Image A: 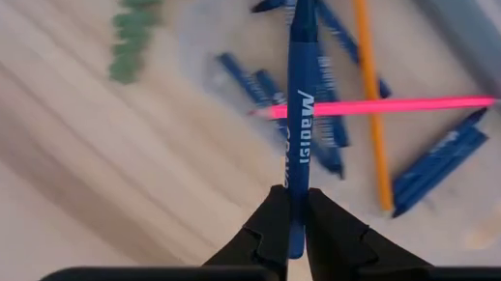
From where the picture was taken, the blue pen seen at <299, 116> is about 8.7 centimetres away.
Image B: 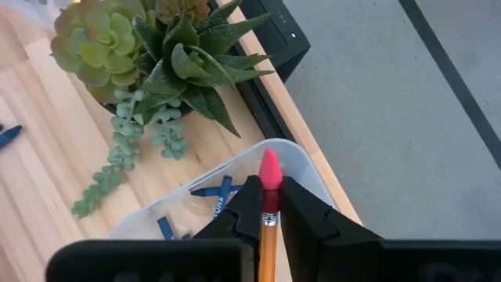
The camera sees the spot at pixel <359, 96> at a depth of 115.9 centimetres.
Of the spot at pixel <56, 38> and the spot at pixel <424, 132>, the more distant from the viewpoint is the spot at pixel <424, 132>.
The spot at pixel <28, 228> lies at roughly 22.0 centimetres from the camera.
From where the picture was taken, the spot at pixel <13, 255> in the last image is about 21.8 centimetres away.
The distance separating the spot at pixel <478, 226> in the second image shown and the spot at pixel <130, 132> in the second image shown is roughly 159.9 centimetres.
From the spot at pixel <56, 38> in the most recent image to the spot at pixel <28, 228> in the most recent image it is 16.9 centimetres.
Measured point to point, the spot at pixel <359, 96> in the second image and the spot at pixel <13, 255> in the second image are 122.0 centimetres apart.
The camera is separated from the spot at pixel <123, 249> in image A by 23.4 centimetres.
